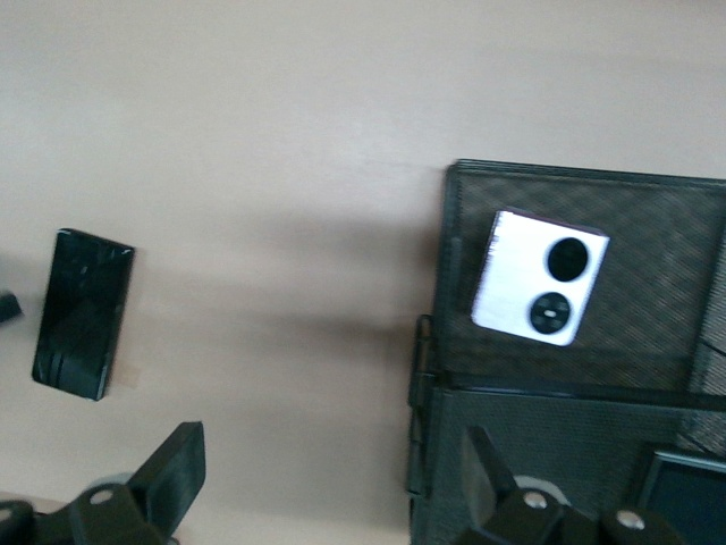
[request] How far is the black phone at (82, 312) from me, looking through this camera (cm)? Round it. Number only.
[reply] 41
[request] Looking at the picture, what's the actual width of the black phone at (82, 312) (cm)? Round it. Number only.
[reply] 7
